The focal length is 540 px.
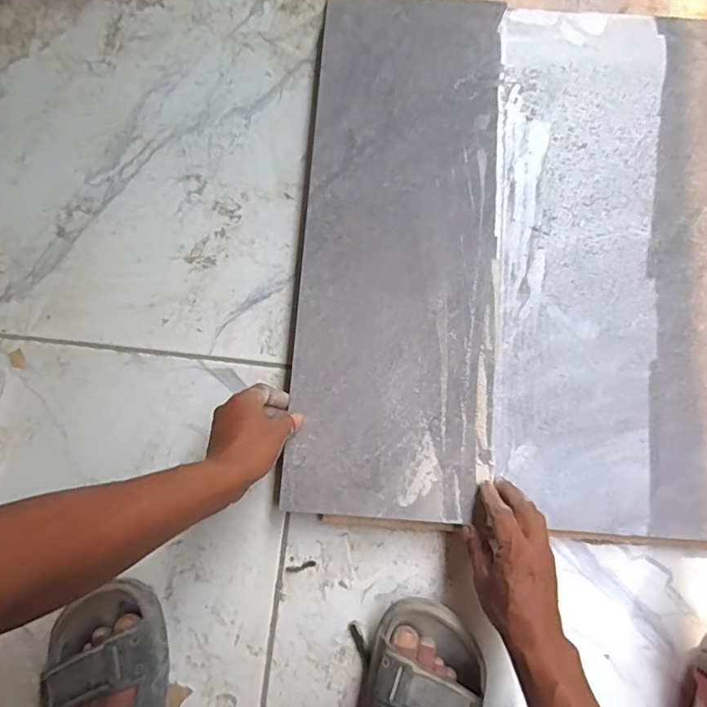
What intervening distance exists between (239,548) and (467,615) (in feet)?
0.79

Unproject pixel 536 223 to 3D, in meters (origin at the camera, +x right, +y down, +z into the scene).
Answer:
(0.201, -0.141, 0.596)

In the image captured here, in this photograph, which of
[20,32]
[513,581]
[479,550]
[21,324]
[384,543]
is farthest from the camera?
[20,32]

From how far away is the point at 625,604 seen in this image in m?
0.53

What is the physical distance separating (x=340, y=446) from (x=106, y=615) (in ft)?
0.90

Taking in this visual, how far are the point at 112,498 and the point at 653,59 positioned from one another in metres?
0.73

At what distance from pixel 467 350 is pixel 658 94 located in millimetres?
384

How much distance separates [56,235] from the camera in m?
0.63

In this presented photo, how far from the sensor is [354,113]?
62.5 cm

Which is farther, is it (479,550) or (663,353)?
(663,353)

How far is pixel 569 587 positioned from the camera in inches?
21.27

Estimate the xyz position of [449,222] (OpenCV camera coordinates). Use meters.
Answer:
(0.104, -0.140, 0.589)

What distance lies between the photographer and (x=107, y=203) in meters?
0.65

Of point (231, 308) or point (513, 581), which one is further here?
point (231, 308)

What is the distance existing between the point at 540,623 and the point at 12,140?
30.34 inches

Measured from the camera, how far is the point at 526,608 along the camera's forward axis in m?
0.43

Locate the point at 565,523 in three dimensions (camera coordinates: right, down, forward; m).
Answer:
(0.209, 0.168, 0.520)

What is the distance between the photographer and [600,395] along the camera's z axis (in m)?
0.55

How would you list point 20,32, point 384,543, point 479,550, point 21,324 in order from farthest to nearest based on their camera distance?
point 20,32 > point 21,324 > point 384,543 > point 479,550

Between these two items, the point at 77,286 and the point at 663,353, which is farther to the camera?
the point at 77,286

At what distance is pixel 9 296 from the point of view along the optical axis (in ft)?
2.04

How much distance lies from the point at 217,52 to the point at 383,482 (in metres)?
0.56

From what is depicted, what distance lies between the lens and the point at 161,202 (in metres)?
0.64
